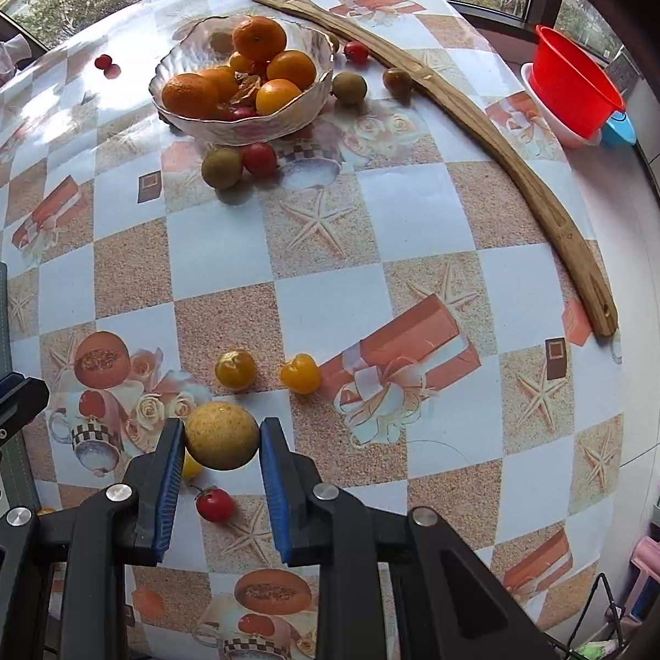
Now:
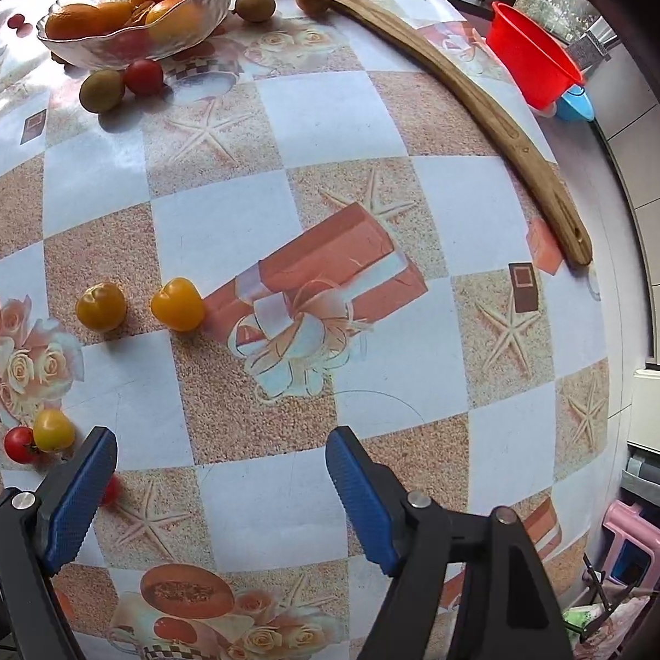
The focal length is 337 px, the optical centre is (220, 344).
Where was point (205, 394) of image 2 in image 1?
[313, 439]
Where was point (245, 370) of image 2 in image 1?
[345, 423]
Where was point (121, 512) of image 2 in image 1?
[231, 527]
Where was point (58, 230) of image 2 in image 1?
[188, 295]
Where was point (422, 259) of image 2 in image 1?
[478, 341]
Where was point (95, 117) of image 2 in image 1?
[212, 190]
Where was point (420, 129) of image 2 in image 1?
[486, 222]
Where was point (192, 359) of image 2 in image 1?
[305, 413]
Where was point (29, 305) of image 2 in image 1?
[161, 357]
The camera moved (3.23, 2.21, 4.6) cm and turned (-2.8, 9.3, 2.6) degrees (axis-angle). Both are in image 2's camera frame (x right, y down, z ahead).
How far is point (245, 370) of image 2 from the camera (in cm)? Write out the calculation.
In image 1: (345, 423)
Lens distortion: too large to triangulate
Depth ~ 14.4 cm
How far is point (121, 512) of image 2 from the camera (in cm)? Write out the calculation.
In image 1: (231, 527)
Lens distortion: too large to triangulate
Depth ~ 15.5 cm
